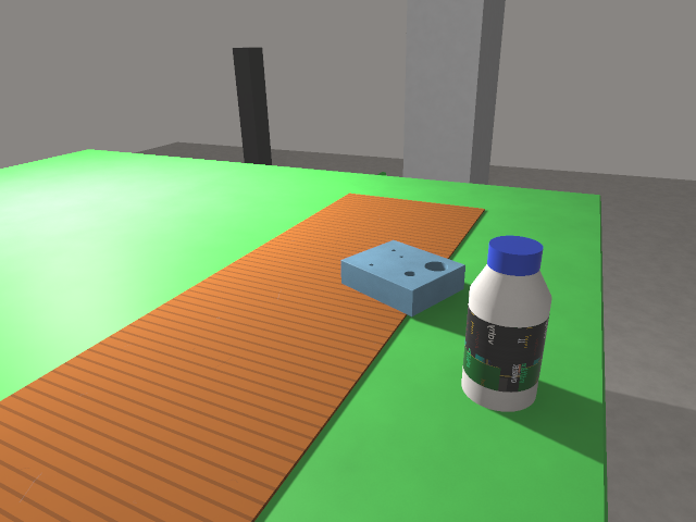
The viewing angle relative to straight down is 66 deg.
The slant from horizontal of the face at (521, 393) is 89 deg.
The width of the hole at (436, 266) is 2.1 cm.
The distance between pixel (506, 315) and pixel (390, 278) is 15.1 cm.
